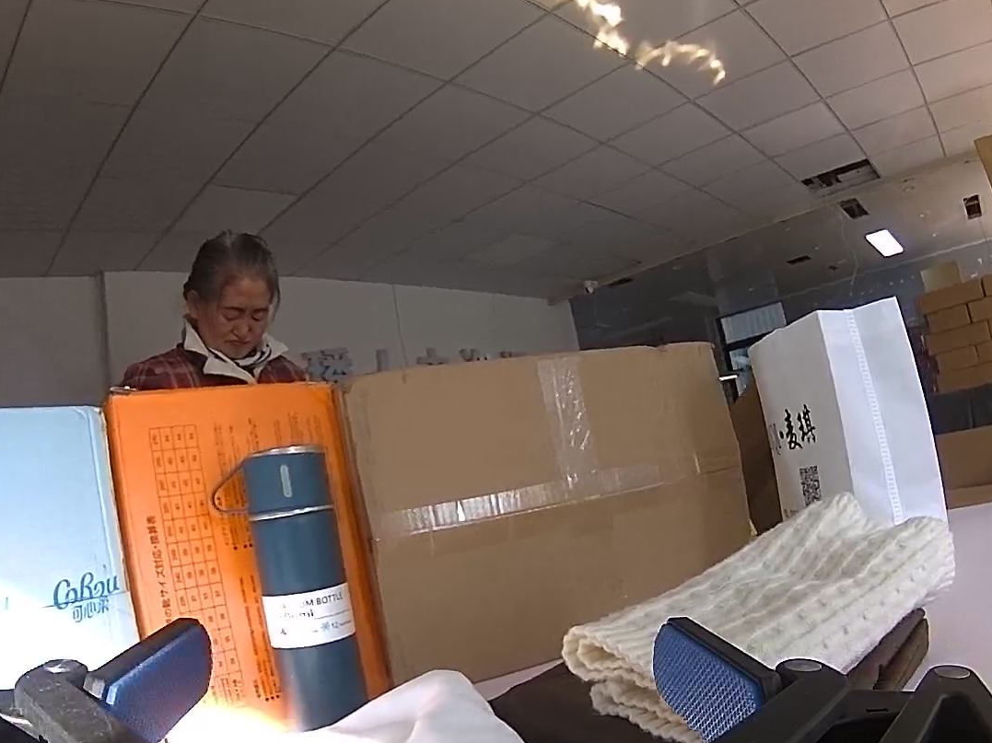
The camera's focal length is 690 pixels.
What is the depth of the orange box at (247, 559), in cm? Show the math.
Physical span ~ 26.6 cm
Edges: (218, 387), (274, 719)
Span in pixels = sqrt((274 - 218)**2 + (719 - 387)**2) = 337 px
Depth = focal length * physical span / span in pixels = 690 * 26.6 / 337 = 54.5 cm
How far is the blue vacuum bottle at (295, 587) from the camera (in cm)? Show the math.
Physical span ~ 6.1 cm
Edges: (262, 594), (346, 578)
Span in pixels = sqrt((346 - 262)**2 + (594 - 578)**2) = 86 px
Depth = focal length * physical span / span in pixels = 690 * 6.1 / 86 = 48.9 cm
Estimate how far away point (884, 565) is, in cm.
31.2
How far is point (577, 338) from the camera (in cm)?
598.2
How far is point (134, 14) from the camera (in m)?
1.80
